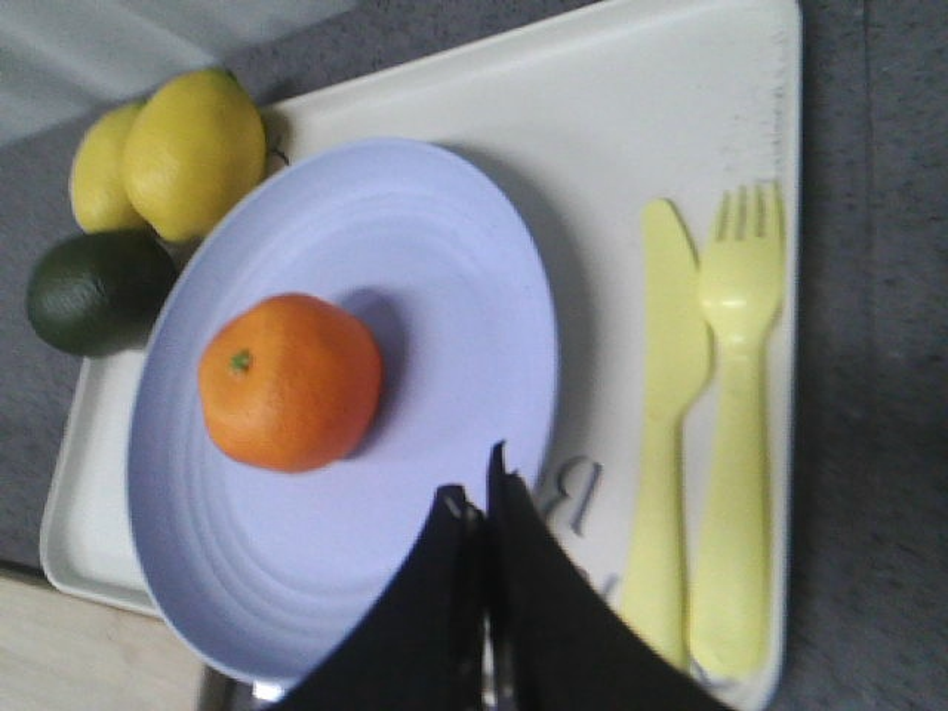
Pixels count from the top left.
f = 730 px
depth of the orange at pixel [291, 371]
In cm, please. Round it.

Its depth is about 26 cm.

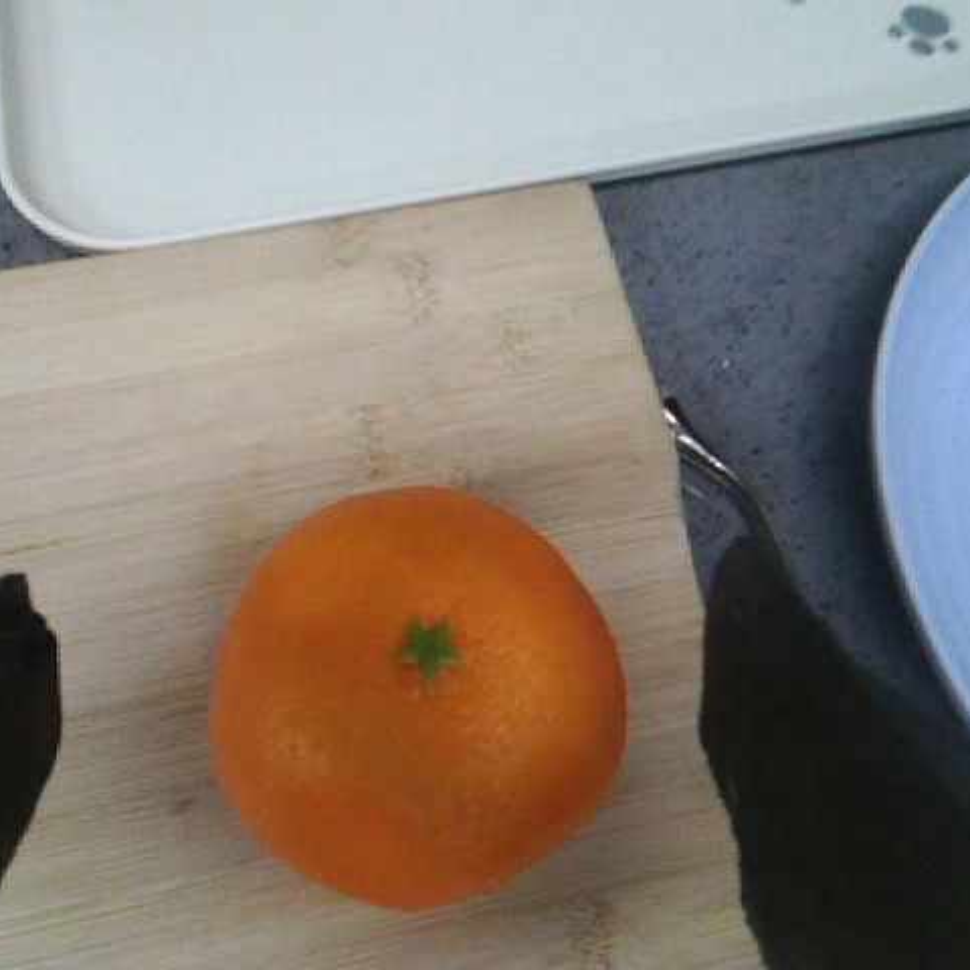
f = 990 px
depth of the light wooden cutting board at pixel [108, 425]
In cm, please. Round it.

Its depth is about 23 cm.

